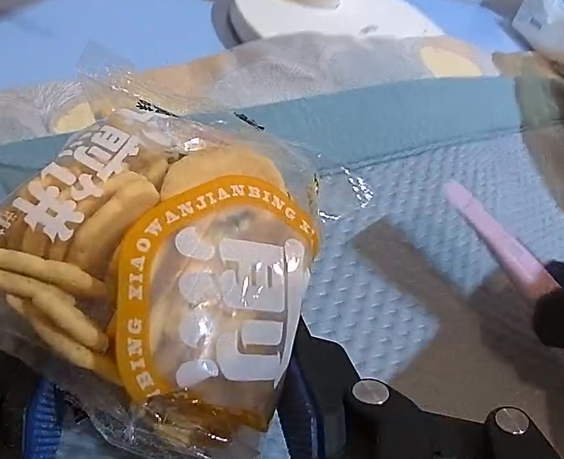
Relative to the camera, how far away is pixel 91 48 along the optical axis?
0.216 meters

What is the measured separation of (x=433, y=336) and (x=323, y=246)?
0.053m

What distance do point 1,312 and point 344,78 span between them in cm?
19.1

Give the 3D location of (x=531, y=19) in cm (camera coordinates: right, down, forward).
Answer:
(25.7, -18.7, 40.2)

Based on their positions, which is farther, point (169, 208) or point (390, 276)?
point (390, 276)

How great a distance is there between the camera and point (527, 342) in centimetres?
18.1

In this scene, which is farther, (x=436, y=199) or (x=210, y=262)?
(x=436, y=199)

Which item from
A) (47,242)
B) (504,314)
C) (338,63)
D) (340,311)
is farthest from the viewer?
(338,63)

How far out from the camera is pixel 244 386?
8.1cm

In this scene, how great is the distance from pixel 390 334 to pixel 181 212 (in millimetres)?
108

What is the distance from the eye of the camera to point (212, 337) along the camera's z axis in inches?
3.02

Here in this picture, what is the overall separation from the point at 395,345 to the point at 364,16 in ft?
0.713

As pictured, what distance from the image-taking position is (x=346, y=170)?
0.660ft

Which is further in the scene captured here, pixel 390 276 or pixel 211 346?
pixel 390 276

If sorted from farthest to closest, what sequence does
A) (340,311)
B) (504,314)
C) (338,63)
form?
(338,63), (504,314), (340,311)

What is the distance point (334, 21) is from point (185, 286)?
244mm

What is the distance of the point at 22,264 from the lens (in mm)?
73

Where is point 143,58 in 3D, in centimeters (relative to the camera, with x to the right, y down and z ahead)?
(-6.7, -8.5, 22.3)

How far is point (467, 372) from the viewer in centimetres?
16.4

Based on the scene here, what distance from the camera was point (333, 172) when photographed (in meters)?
0.197

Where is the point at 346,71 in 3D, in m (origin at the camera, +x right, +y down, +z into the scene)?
(0.034, -0.075, 0.228)

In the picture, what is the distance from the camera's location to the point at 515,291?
0.639 ft
